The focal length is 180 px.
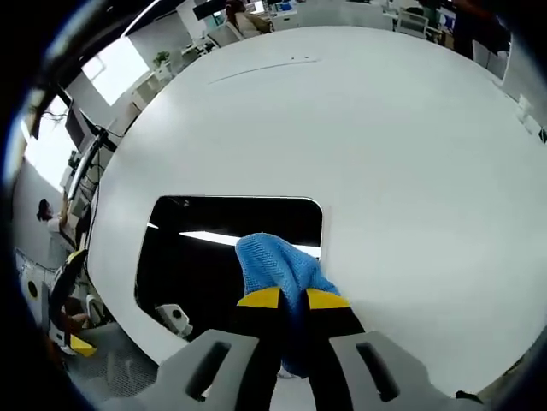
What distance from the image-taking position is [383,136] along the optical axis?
172mm

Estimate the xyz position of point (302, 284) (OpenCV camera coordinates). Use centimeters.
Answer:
(1.2, 4.7, 10.3)

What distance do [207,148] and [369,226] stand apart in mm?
224

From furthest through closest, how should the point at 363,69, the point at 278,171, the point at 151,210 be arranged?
the point at 363,69, the point at 151,210, the point at 278,171

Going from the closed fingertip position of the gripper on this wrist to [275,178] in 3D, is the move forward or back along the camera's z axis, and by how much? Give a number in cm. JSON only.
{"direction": "forward", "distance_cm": 5.0}

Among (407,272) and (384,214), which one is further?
(384,214)

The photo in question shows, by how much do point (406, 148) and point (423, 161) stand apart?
0.081ft

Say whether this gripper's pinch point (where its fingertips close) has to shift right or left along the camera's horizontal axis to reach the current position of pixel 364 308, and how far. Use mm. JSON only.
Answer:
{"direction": "right", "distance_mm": 51}

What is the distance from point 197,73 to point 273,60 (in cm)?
34.7

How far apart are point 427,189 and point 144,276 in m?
0.340

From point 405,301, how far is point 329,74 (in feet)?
1.136

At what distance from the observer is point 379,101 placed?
19.8 centimetres

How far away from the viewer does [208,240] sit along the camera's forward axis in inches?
6.46

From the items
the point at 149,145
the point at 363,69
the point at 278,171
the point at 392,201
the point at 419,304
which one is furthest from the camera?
the point at 149,145

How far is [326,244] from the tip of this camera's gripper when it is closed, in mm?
38

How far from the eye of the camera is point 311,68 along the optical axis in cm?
27.3

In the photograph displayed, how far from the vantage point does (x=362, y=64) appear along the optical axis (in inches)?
10.04

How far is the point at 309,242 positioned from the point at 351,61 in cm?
38.6

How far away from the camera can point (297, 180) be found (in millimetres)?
171

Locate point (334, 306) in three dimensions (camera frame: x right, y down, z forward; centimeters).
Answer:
(2.7, 5.1, 8.3)

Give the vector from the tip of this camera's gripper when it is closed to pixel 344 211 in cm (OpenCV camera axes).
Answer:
(4.1, -5.3, 2.1)

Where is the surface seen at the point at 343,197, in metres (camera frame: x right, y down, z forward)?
(0.053, -0.010, 0.154)

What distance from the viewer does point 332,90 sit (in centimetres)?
22.5

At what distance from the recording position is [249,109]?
245 mm

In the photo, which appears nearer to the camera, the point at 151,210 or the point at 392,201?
the point at 392,201

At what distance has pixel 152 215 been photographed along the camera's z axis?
0.203m

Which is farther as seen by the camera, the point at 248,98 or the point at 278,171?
the point at 248,98
